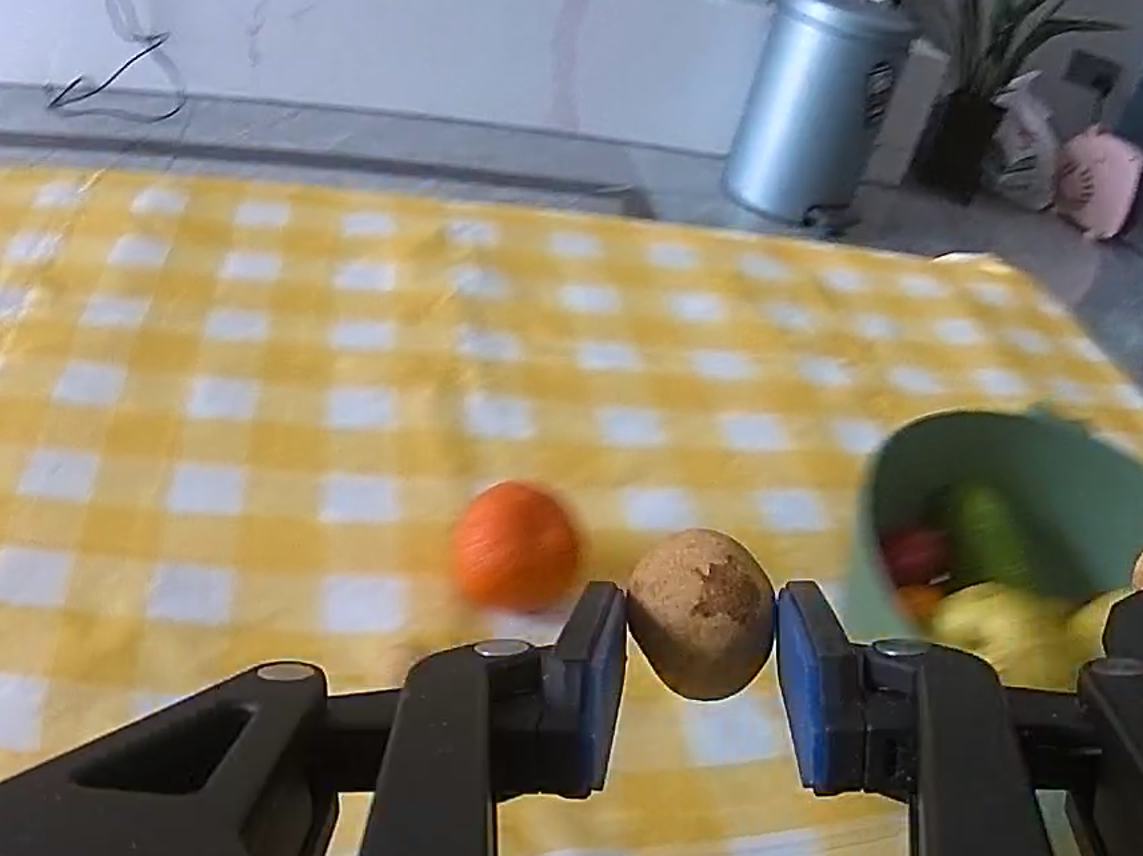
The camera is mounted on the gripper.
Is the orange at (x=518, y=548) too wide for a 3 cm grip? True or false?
True.

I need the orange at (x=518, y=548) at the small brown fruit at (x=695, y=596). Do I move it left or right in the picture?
right

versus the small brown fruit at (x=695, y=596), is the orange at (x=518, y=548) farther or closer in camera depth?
farther

